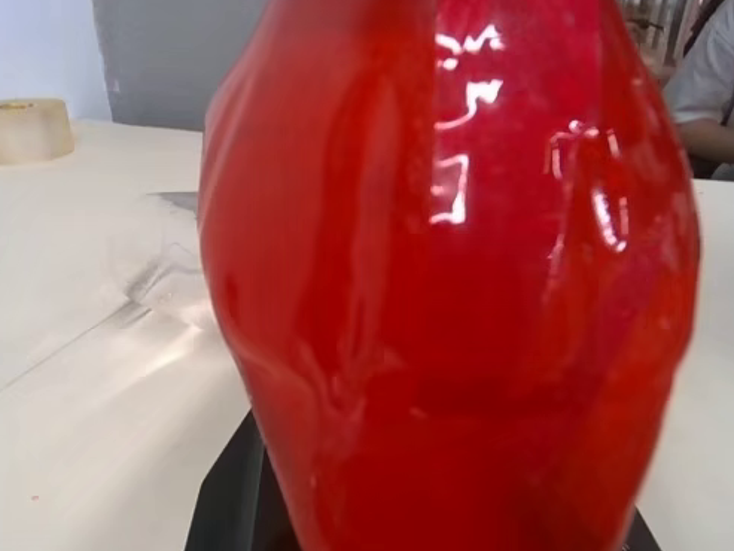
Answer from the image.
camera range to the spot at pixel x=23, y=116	0.534 m.
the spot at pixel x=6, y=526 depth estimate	0.174 m.
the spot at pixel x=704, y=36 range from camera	1.019 m.
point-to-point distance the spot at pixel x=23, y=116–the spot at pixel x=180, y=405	0.440 m.
